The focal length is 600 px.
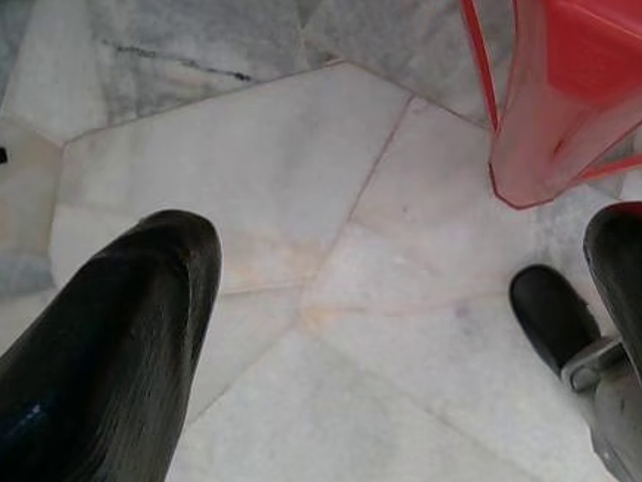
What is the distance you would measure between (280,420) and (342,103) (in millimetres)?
387

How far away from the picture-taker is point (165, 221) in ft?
0.309

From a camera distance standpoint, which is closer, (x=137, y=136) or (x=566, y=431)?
(x=566, y=431)

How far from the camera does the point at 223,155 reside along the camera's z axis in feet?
2.471

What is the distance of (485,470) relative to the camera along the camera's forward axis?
674mm

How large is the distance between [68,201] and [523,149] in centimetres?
63.3

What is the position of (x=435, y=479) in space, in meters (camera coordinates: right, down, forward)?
(0.131, 0.271, 0.692)

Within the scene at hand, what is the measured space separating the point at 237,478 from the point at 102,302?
75.6 cm

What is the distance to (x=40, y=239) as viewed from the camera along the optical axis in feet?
2.771

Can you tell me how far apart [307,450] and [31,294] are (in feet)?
1.417

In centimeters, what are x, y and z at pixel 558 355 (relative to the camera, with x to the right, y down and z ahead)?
(23.5, 11.4, 58.4)

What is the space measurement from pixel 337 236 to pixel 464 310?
16.9 centimetres

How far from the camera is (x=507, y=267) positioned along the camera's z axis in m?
0.656

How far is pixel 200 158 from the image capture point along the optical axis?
2.501 ft

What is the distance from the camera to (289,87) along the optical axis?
0.722m

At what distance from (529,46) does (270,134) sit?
1.588 feet

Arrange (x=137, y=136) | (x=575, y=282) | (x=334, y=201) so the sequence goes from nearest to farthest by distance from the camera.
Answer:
1. (x=575, y=282)
2. (x=334, y=201)
3. (x=137, y=136)

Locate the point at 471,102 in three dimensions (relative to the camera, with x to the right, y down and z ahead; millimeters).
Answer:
(171, -156, 659)

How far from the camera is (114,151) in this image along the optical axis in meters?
0.801

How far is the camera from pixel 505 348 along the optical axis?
26.00 inches

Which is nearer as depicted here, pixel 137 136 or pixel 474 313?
pixel 474 313

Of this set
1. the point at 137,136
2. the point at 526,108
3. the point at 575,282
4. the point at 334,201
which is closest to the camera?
the point at 526,108

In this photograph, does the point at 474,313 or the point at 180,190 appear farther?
the point at 180,190
